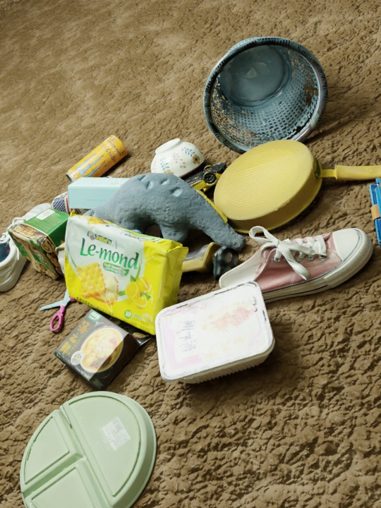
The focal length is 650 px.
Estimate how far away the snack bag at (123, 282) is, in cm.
110.3
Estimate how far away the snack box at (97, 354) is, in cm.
109.7
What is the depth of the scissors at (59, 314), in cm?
124.2
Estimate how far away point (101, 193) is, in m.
1.294
